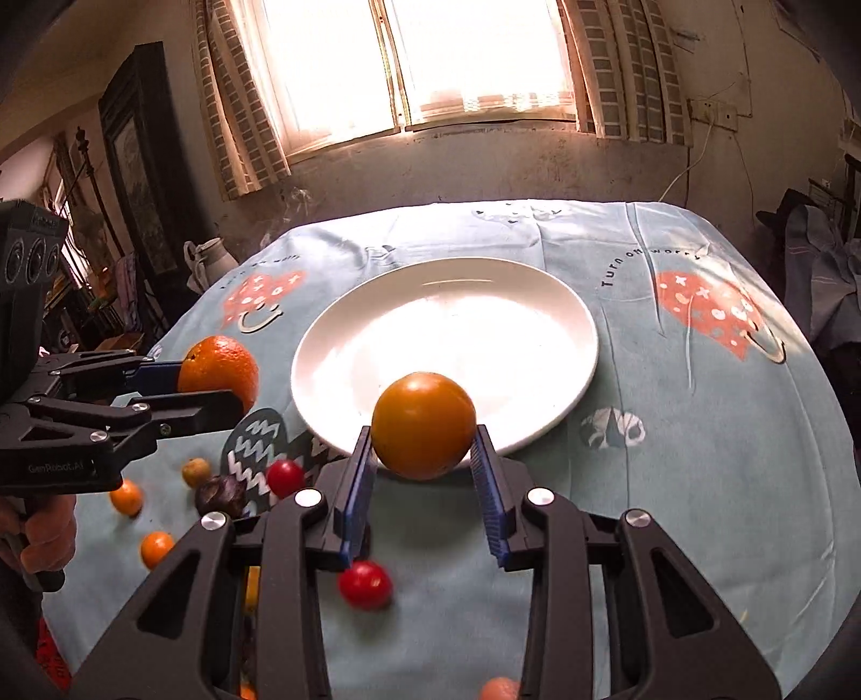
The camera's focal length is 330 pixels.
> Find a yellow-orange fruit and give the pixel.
(424, 426)
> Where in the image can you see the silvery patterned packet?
No silvery patterned packet in view, so I can't say.
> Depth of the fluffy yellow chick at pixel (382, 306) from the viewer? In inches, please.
I can't tell, because I don't see any fluffy yellow chick.
